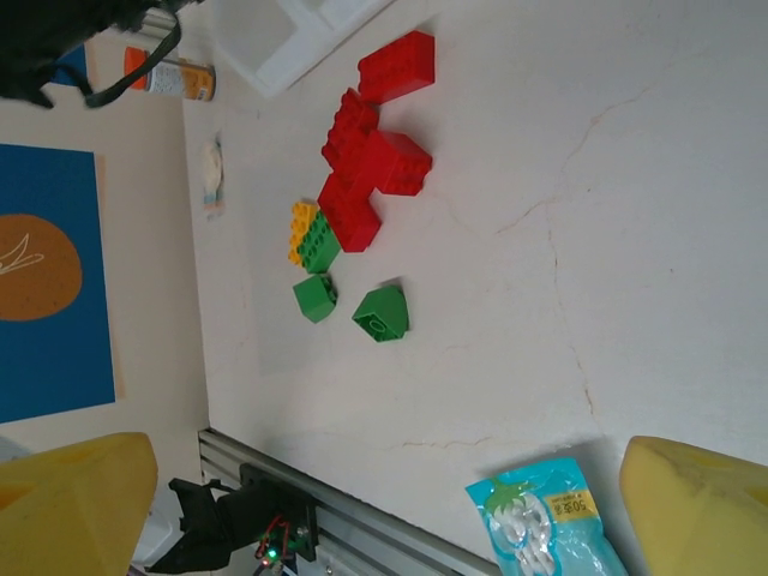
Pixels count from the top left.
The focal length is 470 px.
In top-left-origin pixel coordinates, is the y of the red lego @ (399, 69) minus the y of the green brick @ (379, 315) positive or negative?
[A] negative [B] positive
A
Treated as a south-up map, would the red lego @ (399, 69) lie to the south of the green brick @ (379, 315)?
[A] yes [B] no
A
